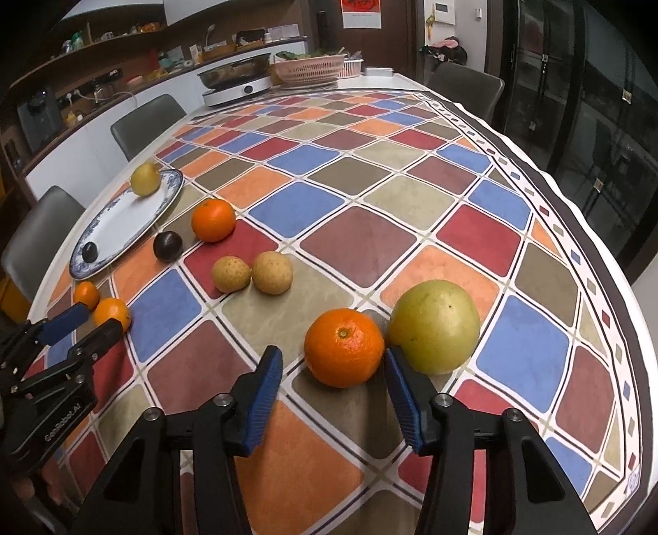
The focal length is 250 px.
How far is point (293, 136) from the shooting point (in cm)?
33.8

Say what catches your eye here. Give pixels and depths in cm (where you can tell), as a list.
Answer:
- dark plum (167,245): 18.5 cm
- green-yellow pomelo (435,325): 10.5 cm
- yellow pear (145,178): 26.0 cm
- blue-rimmed plate (171,194): 25.5 cm
- small dark fruit (89,251)

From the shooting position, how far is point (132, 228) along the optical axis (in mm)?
241

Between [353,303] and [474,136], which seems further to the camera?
[474,136]

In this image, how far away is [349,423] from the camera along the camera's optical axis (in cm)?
11.7

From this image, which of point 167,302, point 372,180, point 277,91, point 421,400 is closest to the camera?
point 421,400

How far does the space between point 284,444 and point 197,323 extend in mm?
101

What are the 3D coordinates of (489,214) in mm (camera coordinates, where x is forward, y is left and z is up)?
(205, -151, 67)

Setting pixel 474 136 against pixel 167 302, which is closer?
pixel 167 302

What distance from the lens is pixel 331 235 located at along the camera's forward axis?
19.7 centimetres

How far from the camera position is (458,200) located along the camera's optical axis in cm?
21.8

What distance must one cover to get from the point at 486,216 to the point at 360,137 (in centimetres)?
21.0

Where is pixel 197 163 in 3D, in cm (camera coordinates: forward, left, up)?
(33.0, 21.7, 19.3)

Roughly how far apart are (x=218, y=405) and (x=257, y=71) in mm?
902

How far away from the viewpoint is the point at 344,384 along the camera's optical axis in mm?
111

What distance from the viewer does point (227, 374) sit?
137 mm

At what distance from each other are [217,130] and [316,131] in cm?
25.3

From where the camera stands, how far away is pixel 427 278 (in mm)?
166
